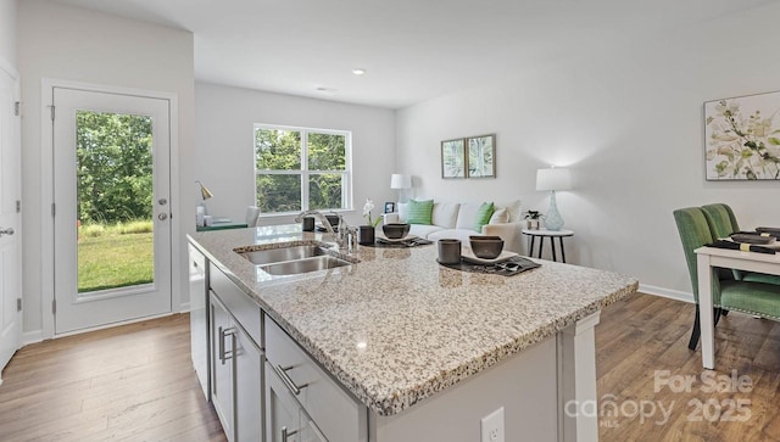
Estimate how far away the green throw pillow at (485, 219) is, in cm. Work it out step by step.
Edges: (491, 202), (477, 231)
Real size ≈ 43.1 cm
Size in pixels = √((491 − 477)² + (231 − 202)²) = 32 px
Focal length ≈ 370 px
Distance = focal length × real size / size in pixels = 370 × 43.1 / 32 = 498.3 cm
